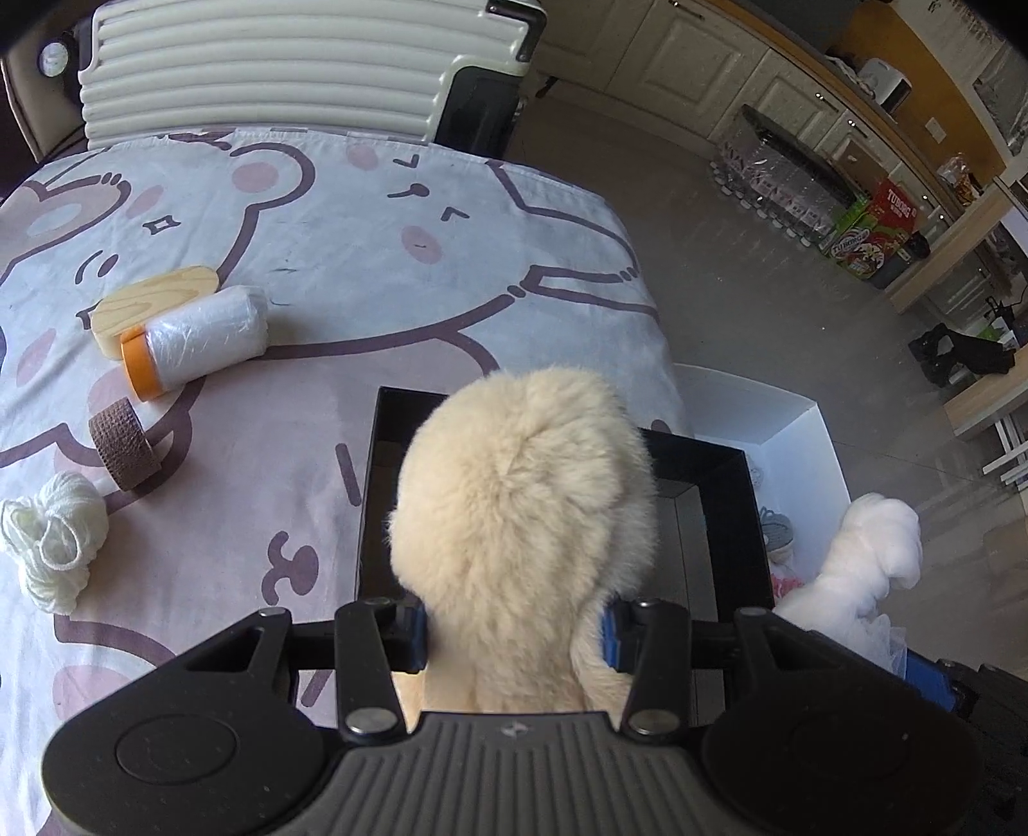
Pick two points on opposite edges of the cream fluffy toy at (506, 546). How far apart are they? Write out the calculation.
Real span ≈ 7.1 cm
Edge pixels: (391, 548), (657, 544)
Span in the image = √((657 - 391)² + (548 - 544)²) = 266 px
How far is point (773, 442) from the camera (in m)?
0.593
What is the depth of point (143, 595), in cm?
18.0
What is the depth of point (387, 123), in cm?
37.5
